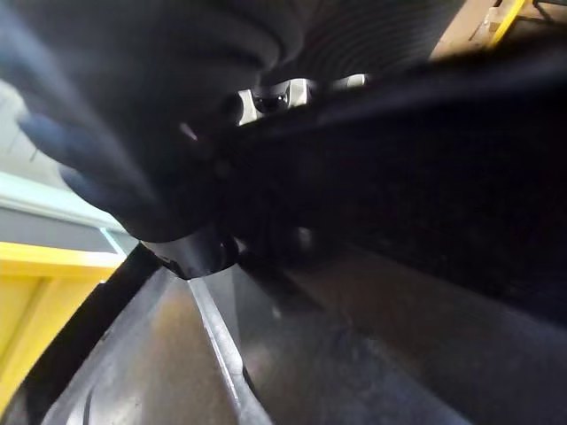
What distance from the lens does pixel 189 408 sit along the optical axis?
2.67 inches

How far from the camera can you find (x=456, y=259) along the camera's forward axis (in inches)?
2.38

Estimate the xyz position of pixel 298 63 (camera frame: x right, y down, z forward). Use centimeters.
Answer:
(0.4, -3.3, 5.6)

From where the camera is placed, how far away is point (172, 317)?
88 mm

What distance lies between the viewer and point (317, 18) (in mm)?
65

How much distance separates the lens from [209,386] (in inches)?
2.67

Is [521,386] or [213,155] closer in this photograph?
[521,386]

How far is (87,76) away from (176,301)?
7.2cm

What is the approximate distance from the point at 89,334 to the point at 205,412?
0.064m

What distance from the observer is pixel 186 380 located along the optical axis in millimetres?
73

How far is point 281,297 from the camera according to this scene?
69mm

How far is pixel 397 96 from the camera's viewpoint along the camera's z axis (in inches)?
2.25

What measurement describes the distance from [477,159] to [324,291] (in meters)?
0.046

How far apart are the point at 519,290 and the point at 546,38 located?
0.061 m

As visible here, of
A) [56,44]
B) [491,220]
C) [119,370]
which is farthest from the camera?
[119,370]

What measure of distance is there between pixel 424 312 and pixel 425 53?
54mm

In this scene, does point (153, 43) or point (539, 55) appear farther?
point (539, 55)

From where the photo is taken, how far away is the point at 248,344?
0.067 metres

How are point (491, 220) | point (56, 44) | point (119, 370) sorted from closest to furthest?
point (56, 44)
point (491, 220)
point (119, 370)

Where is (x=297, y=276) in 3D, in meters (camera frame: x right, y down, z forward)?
(0.005, 0.014, 0.070)

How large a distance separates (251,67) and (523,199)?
0.067 meters

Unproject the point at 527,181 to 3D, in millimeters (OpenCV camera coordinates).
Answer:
(71, -12, 76)

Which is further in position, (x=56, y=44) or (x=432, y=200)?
(x=432, y=200)
